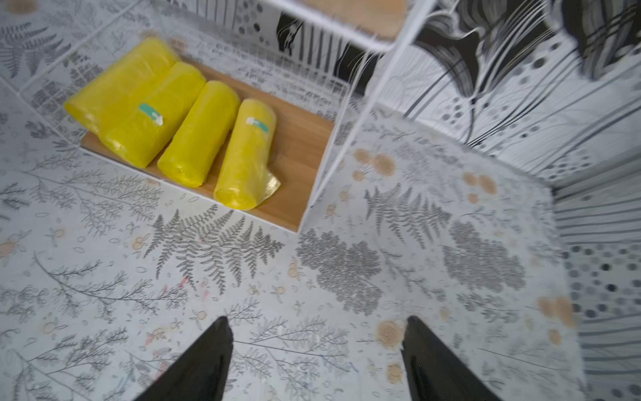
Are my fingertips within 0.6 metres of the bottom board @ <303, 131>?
Yes.
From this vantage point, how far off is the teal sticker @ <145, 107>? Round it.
Approx. 0.26 metres.
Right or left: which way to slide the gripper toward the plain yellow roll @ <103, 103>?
Left.
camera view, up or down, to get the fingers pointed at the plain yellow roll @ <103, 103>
Up.
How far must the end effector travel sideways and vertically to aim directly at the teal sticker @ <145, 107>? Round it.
0.20 metres left, 0.06 metres up.
